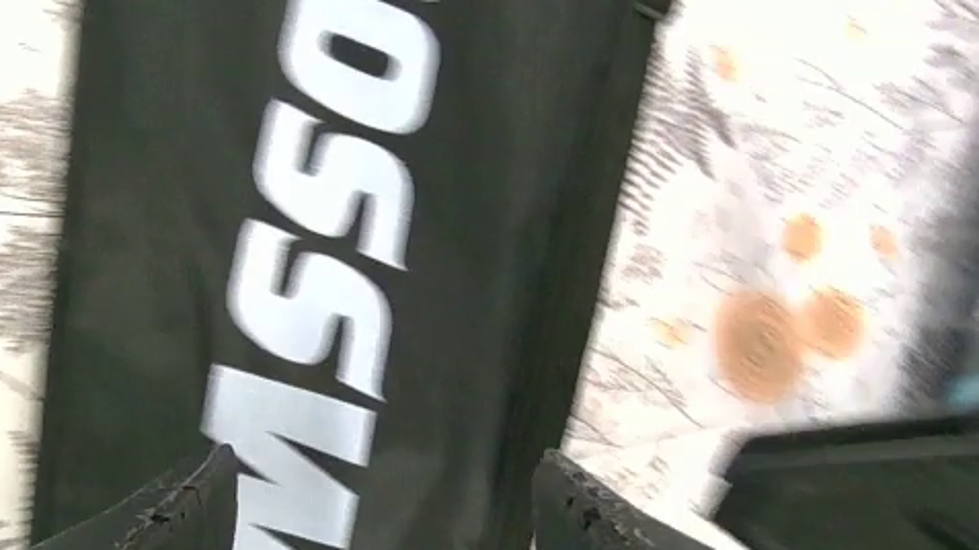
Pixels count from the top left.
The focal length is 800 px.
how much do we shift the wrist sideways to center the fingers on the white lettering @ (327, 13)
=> left: 0.8 in
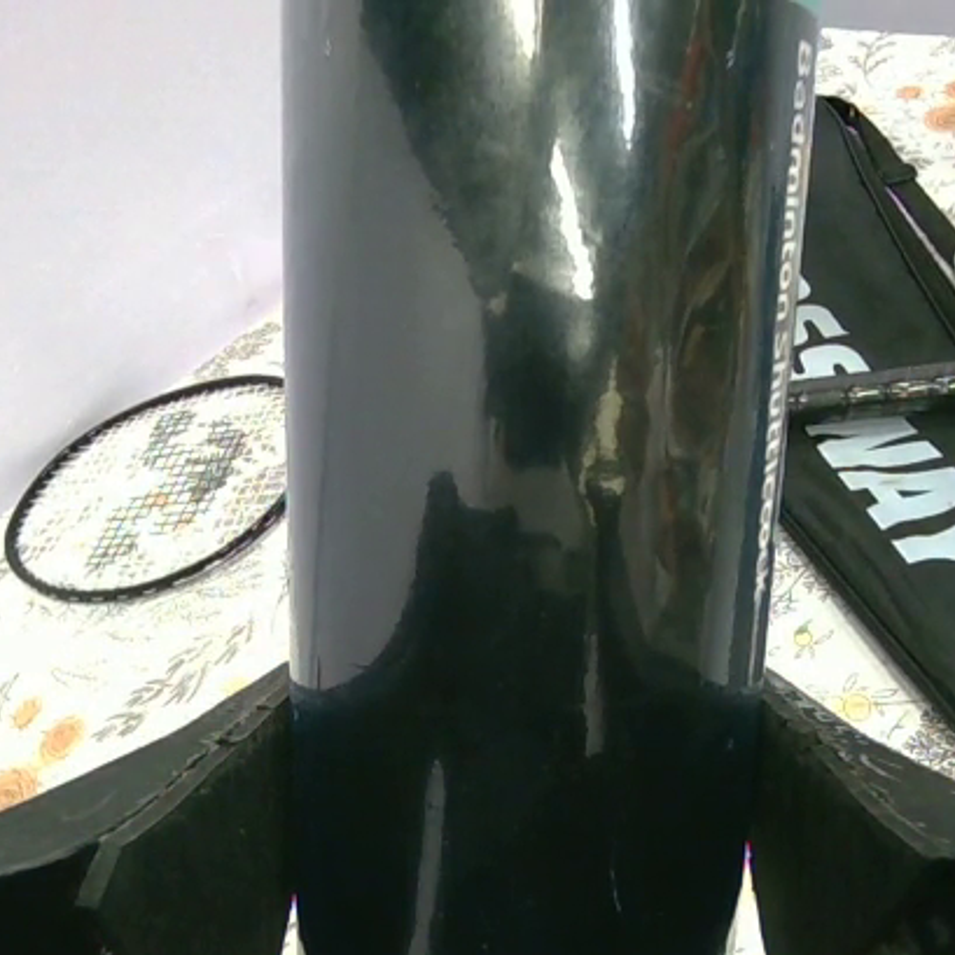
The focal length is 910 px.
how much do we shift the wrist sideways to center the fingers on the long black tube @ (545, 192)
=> right: 0.1 in
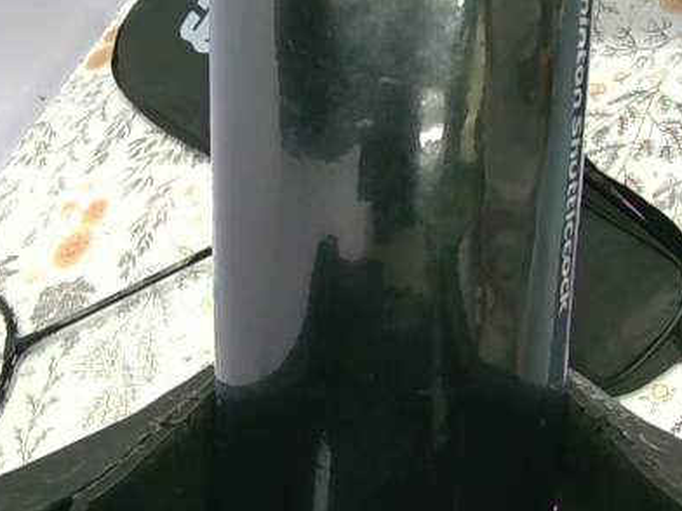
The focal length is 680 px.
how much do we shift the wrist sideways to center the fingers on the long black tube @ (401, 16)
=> right: 0.1 in
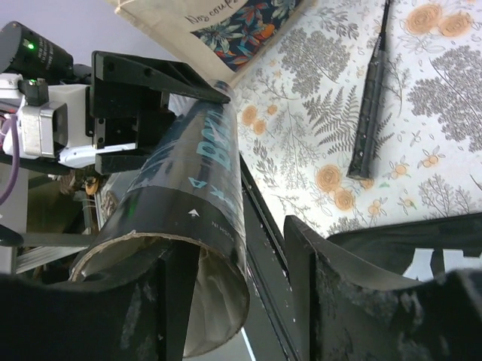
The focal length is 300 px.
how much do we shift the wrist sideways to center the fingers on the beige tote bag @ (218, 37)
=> left: 1.6 in
